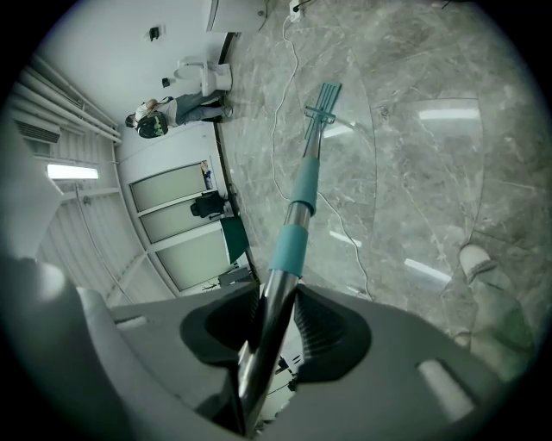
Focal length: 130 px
(1) Length of the straight line joining the pole at (x=273, y=311) and the point at (x=243, y=264) in millimeters?
Solution: 4087 millimetres
(2) Find the distance between the pole at (x=273, y=311) and the camera. Report lengths in millimeters.
Solution: 84 millimetres
(3) Depth of the point at (x=232, y=232) from the viewer in millimeters?
Solution: 3084 millimetres
(4) In the actual world, the point at (x=232, y=232) is how far from the point at (x=219, y=169) in millimeters?
Solution: 1697 millimetres
(5) Which one's nearer, the point at (x=374, y=228) or the point at (x=219, y=169)?
Solution: The point at (x=374, y=228)
(6) Let me know whether the point at (x=243, y=264) is farther from the camera than 2000 millimetres. Return a boolean.
Solution: True
(7) is the point at (x=335, y=165) behind the point at (x=279, y=196) depth-wise
Return a boolean.
Solution: False
